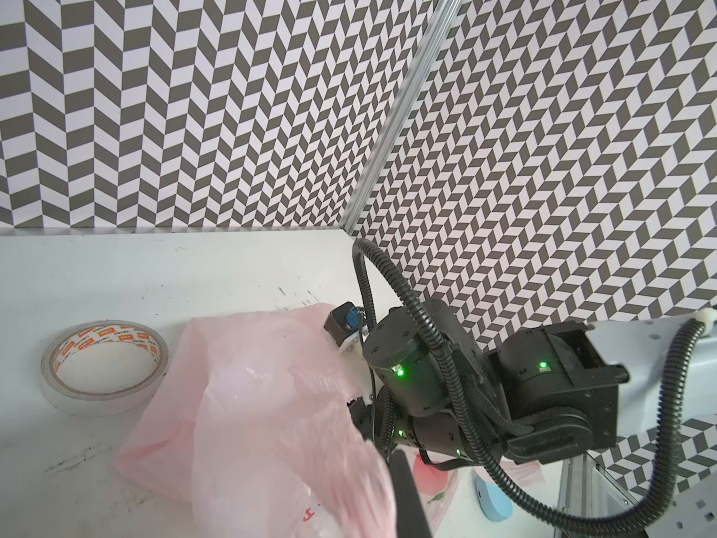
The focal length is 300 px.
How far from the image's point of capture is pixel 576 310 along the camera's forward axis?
1.866ft

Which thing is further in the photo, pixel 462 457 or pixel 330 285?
pixel 330 285

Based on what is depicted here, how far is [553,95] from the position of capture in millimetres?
549

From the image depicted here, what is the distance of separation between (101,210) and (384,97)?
545mm

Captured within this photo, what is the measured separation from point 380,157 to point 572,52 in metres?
0.400

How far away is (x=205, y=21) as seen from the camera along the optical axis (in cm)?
40.1

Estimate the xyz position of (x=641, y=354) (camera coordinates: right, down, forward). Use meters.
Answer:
(0.163, 0.046, 0.161)

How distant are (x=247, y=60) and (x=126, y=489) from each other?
1.612 feet

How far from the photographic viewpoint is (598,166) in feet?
1.717

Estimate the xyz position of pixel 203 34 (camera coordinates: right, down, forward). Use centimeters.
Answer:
(-19.1, -27.1, 40.7)

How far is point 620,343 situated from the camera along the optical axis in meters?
0.171

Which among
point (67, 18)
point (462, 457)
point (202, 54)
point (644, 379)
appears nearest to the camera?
point (644, 379)

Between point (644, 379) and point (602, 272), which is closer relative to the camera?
point (644, 379)

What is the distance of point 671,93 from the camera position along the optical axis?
45.9cm

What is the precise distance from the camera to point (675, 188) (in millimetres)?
468

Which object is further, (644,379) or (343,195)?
(343,195)

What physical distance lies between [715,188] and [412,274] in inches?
21.35

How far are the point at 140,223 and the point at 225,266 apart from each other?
0.451 ft

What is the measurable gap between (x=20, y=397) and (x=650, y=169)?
0.845m

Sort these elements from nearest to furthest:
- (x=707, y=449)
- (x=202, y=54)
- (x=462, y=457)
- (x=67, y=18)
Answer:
(x=462, y=457), (x=67, y=18), (x=202, y=54), (x=707, y=449)

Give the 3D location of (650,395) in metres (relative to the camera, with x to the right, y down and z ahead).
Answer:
(0.165, 0.066, 0.155)

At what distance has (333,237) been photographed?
73.9 cm

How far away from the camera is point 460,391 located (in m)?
0.169
